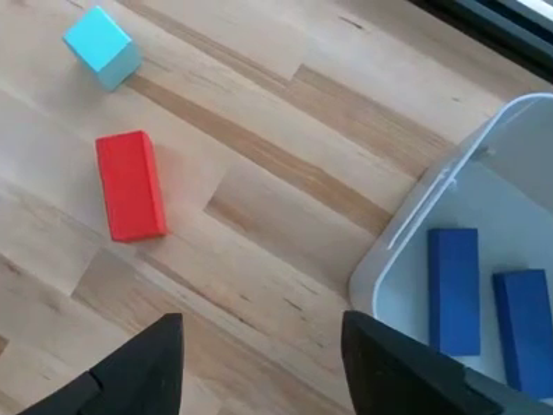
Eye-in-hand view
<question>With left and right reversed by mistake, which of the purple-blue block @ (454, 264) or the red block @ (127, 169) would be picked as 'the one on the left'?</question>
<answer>The purple-blue block</answer>
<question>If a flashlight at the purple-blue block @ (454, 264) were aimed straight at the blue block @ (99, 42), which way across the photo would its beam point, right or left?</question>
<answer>Left</answer>
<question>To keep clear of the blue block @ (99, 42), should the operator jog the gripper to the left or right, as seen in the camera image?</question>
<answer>Right</answer>
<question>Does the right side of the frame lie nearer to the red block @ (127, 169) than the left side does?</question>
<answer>No</answer>
